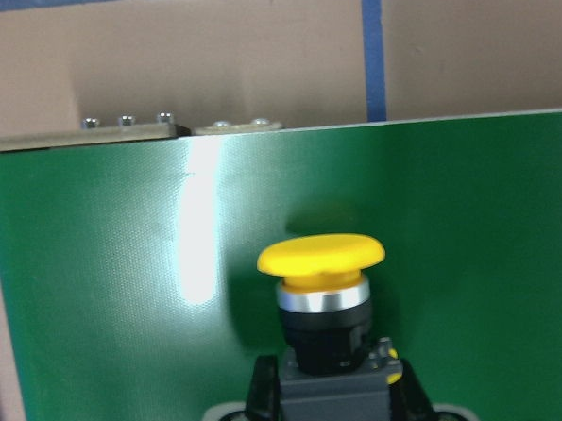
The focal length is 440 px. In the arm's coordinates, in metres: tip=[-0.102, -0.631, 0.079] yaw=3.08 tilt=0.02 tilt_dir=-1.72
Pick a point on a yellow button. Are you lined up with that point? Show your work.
Yellow button: pixel (317, 261)
Going straight down, the gripper lands at: (338, 382)
Gap right in the picture: about -0.007 m
Gap up in the picture: about 0.048 m
Picture right, in the arm's axes = (cos(yaw), sin(yaw)) = (cos(3.08), sin(3.08)) = (-0.998, 0.062)
Picture up, in the arm's axes = (-sin(yaw), cos(yaw)) = (-0.062, -0.998)
Move = gap right * picture right + gap up * picture up = -0.007 * (-0.998, 0.062) + 0.048 * (-0.062, -0.998) = (0.004, -0.048) m
Target = tip + move = (-0.102, -0.631) + (0.004, -0.048) = (-0.098, -0.679) m
Distance to move = sqrt(0.004^2 + (-0.048)^2) = 0.048 m
Lined up (within 0.02 m)? 0.048 >= 0.02, so no
